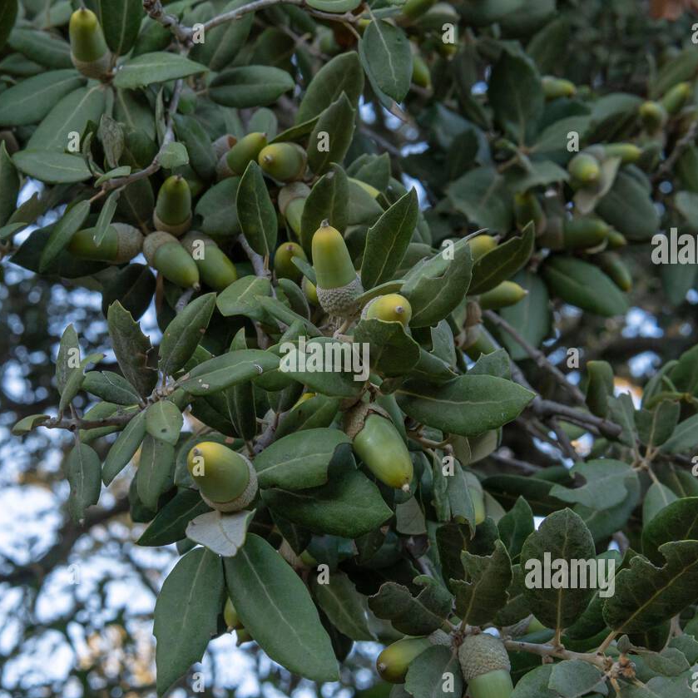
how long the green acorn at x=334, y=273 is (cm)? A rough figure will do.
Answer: around 3 cm
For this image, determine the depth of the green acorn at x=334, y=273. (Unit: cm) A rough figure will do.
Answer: around 48 cm
